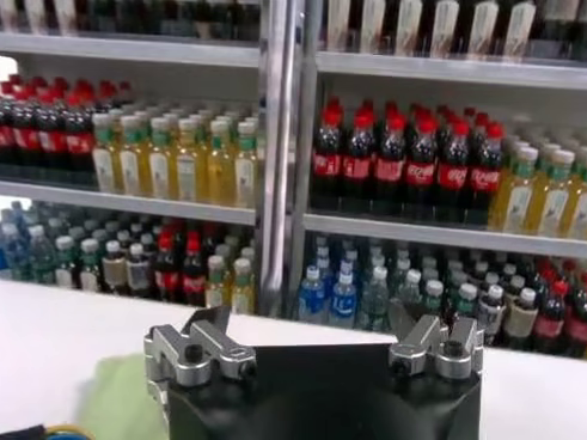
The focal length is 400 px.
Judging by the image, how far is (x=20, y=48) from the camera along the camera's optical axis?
3.078 feet

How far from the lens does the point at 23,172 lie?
41.22 inches

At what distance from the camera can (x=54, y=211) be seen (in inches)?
48.21

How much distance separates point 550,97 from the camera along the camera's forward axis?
1.099 metres

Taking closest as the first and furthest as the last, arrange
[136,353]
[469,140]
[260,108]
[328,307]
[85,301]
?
[136,353]
[85,301]
[260,108]
[469,140]
[328,307]

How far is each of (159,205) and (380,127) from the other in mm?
568

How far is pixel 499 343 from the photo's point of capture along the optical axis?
976mm

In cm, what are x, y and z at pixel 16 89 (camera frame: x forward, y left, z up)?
(105.3, 72.9, 34.4)

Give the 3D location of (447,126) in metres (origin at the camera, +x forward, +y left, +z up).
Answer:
(0.908, -0.356, 0.216)

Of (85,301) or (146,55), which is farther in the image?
(146,55)

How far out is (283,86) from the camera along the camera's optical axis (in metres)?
0.747

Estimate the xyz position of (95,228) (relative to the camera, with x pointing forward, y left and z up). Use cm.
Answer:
(118.8, 59.1, -2.7)

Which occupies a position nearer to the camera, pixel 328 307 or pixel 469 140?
pixel 469 140

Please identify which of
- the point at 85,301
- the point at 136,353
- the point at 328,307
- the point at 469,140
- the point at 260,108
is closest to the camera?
the point at 136,353

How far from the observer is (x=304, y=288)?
0.988 m

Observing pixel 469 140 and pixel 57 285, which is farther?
pixel 57 285

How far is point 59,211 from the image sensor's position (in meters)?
1.229

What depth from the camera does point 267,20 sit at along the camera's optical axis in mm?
719

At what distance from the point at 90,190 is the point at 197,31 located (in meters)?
0.480

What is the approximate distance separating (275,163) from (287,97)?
0.420 feet

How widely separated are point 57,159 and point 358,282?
32.74 inches

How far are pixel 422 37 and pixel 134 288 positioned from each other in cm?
93.4

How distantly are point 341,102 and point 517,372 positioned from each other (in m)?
0.936
